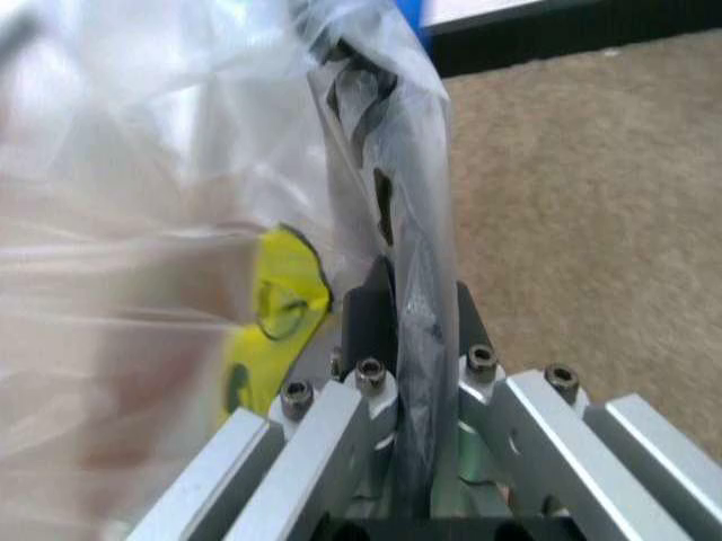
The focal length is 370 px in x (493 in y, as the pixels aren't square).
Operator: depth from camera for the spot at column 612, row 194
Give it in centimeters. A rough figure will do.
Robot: About 32 cm
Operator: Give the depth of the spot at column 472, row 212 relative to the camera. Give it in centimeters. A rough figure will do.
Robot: About 35 cm
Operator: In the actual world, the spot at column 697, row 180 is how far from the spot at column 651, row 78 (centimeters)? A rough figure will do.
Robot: About 8 cm
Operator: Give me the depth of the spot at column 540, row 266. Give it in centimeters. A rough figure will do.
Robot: About 32 cm
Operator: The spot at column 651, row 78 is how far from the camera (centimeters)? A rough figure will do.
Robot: About 33 cm
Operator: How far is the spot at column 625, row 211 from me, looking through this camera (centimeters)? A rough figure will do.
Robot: About 31 cm
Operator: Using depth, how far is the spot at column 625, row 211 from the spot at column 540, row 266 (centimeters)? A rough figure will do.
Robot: About 8 cm
